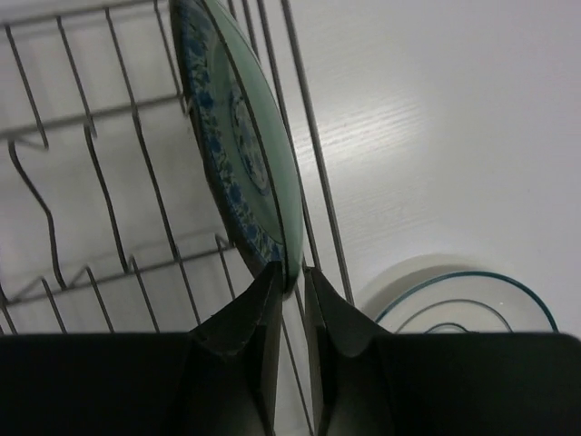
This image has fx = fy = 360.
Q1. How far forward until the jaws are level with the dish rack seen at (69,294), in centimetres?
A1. 5.3

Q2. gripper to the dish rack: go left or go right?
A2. left

